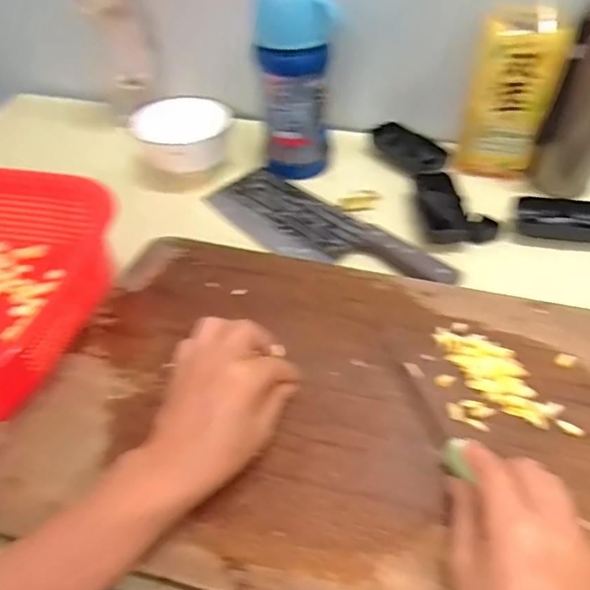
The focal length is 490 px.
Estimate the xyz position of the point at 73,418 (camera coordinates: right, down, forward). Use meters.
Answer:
(-0.156, 0.089, 0.357)

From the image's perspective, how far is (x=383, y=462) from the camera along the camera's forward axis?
0.323 metres

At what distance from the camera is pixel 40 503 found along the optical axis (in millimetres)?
323

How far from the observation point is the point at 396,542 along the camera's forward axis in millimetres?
283

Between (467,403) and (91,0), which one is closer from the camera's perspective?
(467,403)

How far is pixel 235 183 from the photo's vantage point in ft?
1.960

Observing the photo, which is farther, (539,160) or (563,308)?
(539,160)

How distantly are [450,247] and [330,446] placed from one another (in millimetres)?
266

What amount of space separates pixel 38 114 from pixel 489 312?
29.75 inches

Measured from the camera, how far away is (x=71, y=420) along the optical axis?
1.168 ft

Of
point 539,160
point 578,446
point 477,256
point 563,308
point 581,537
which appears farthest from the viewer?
point 539,160

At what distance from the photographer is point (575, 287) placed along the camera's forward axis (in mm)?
451

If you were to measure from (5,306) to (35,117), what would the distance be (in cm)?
47.0

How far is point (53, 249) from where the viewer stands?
0.516 metres

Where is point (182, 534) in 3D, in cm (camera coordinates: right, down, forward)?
(-6.9, 14.7, 29.5)

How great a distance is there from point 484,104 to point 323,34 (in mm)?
189

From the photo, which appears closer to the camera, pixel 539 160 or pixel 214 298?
pixel 214 298

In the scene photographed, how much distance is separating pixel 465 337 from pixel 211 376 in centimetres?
20.3

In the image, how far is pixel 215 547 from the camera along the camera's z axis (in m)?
0.286

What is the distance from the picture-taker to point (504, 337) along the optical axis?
378 mm

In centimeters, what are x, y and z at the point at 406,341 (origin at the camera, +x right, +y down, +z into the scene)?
(9.0, 3.8, 38.5)

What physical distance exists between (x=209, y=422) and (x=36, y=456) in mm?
135

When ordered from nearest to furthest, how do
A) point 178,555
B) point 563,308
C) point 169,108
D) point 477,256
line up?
point 178,555 < point 563,308 < point 477,256 < point 169,108
